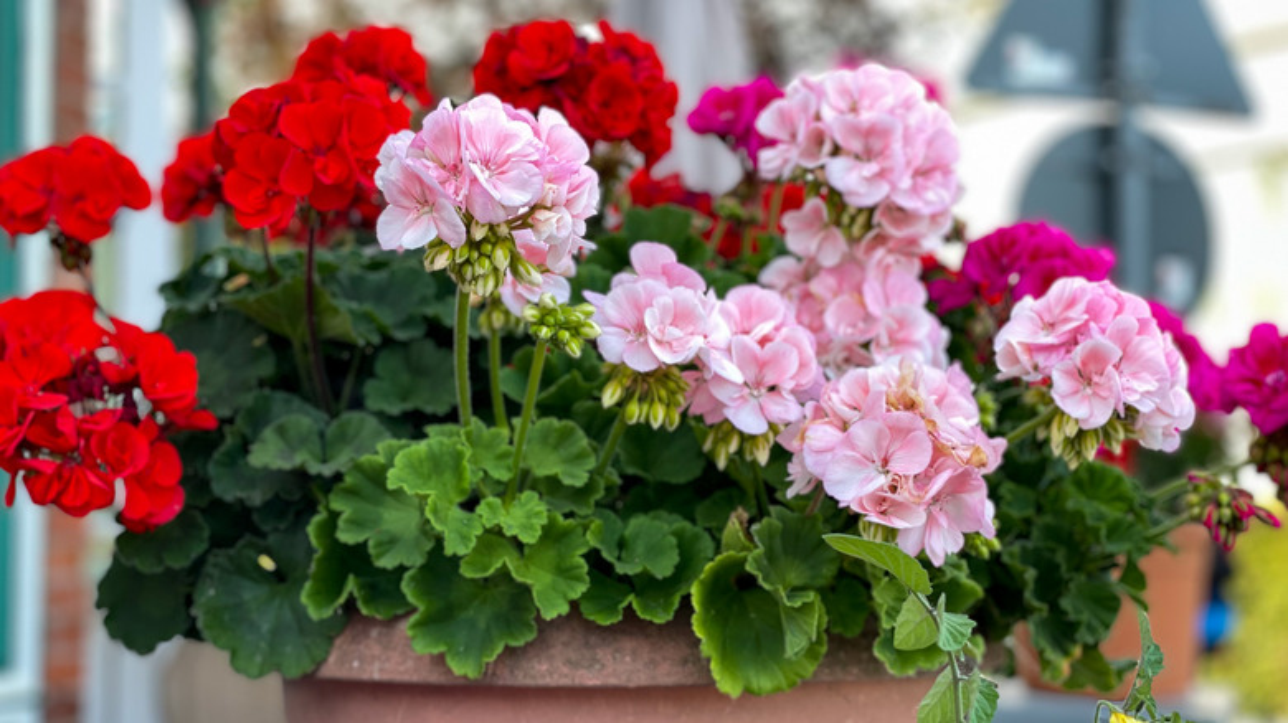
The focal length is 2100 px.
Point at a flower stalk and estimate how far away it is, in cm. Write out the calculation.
Position in the image: (525, 416)
Edge pixels: (507, 505), (542, 342)
Size in the image = √((542 − 507)² + (505 − 342)²) = 167 px
True size ≈ 8.0 cm
Depth = focal length × true size / size in the image = 2100 × 8.0 / 167 = 100.6 cm
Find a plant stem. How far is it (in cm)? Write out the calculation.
Position in the image: (312, 321)
Edge pixels: (309, 218), (327, 415)
Size in the image = √((327 − 309)² + (415 − 218)²) = 198 px
True size ≈ 10.7 cm
Depth = focal length × true size / size in the image = 2100 × 10.7 / 198 = 113.5 cm
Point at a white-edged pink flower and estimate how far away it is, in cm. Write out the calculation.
Position in the image: (1098, 359)
Edge pixels: (1014, 307), (1193, 416)
Size in the image = √((1193 − 1014)² + (416 − 307)²) = 210 px
True size ≈ 9.8 cm
Depth = focal length × true size / size in the image = 2100 × 9.8 / 210 = 98.0 cm
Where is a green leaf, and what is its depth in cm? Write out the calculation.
Position in the image: (261, 609)
Edge pixels: (213, 552), (311, 669)
Size in the image = √((311 − 213)² + (669 − 552)²) = 153 px
True size ≈ 7.6 cm
Depth = focal length × true size / size in the image = 2100 × 7.6 / 153 = 104.3 cm
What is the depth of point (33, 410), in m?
0.982
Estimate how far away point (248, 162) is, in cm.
99.6
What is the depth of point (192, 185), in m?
1.125
